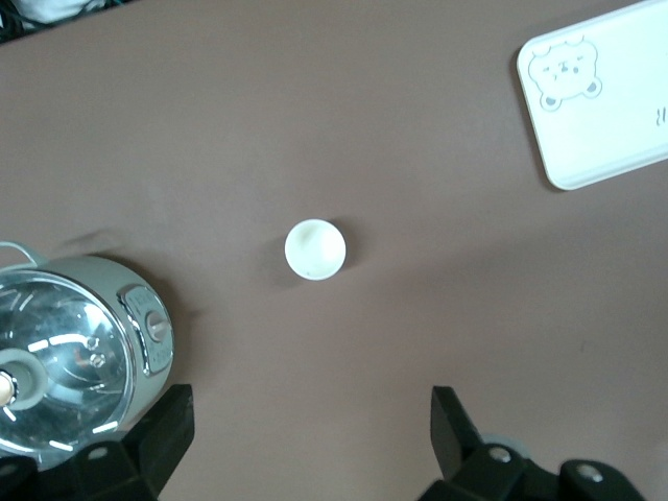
What is the distance between the camera and the point at <40, 343>?
554 millimeters.
Which is closer to the camera if you compare the point at <46, 483> and the point at <95, 324>?
The point at <46, 483>.
Please tell me the depth of the point at <588, 47> as seen from the camera.
593 millimeters.
Work out how far the point at <93, 19> is from the camera's viewpoint.
569 millimeters.
What's the depth to the point at <618, 319>?
626 millimeters.
Find the distance between the point at <604, 229> and the camera.
614 millimeters.
